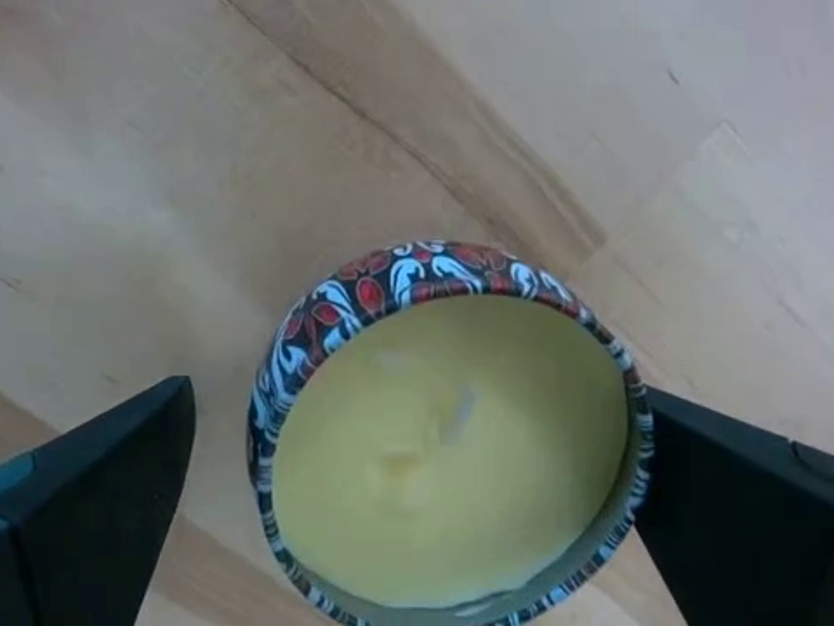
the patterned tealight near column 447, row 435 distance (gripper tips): 14mm
